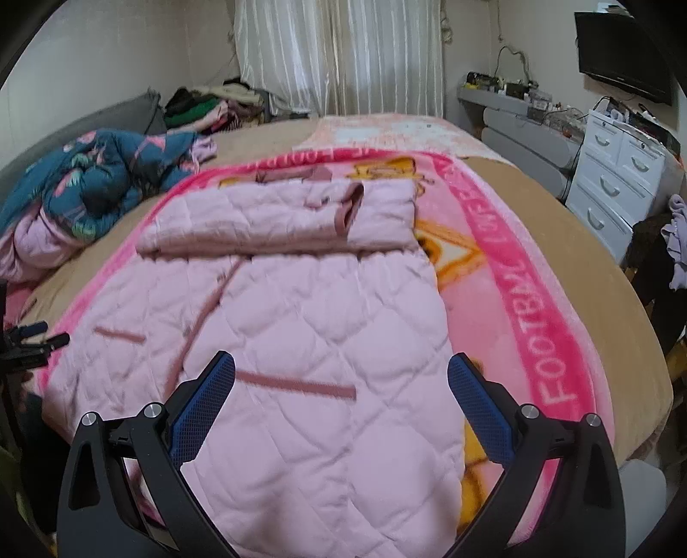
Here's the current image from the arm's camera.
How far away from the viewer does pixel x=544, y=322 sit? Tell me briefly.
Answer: Looks like 0.253 metres.
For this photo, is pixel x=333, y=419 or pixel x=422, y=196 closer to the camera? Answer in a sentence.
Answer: Pixel x=333, y=419 sits closer.
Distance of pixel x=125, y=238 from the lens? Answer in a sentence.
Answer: I'd estimate 0.576 metres.
